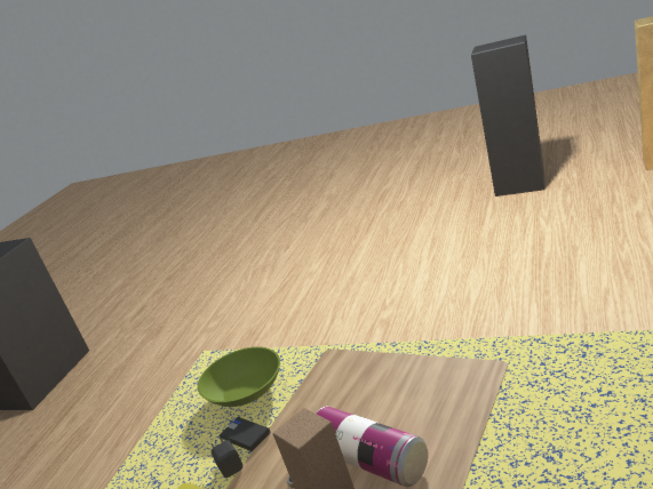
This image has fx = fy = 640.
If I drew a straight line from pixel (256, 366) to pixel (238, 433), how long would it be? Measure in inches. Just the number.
5.6

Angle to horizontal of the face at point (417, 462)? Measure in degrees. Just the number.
90

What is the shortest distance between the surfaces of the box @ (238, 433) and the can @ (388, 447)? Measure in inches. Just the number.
3.3

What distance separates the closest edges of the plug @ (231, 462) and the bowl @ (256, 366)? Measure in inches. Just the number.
2.4

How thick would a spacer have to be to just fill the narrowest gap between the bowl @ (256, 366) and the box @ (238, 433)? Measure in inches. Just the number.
0.6

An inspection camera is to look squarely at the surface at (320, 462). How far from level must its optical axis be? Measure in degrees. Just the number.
0

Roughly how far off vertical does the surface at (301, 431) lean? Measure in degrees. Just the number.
90

